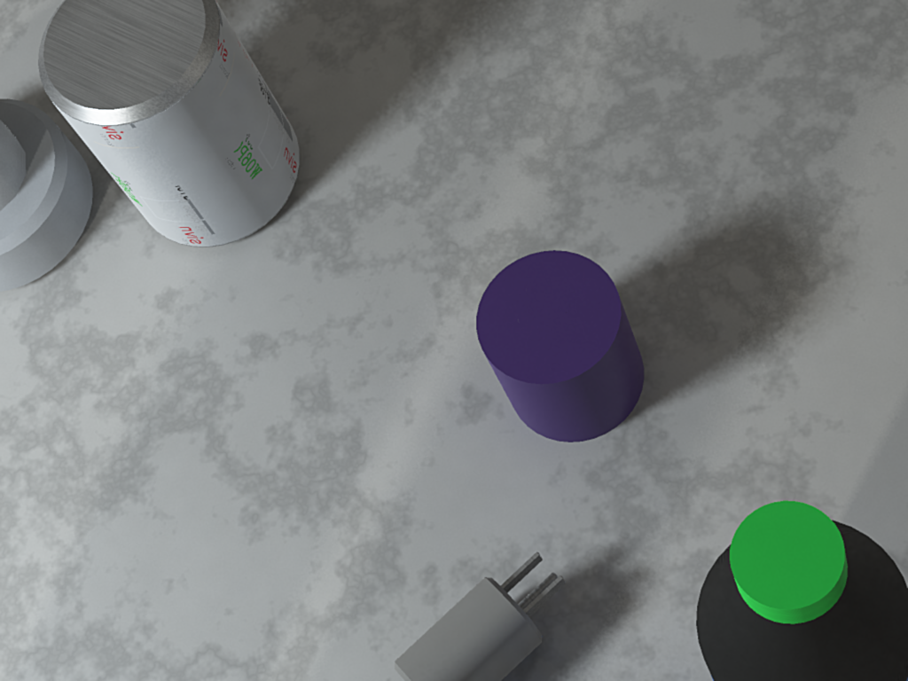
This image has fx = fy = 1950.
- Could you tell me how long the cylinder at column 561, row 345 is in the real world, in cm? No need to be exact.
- Around 8 centimeters long.
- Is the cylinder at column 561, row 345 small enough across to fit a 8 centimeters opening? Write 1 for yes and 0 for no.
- 1
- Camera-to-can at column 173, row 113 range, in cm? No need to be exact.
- That's 74 centimeters.
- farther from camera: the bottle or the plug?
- Probably the plug.
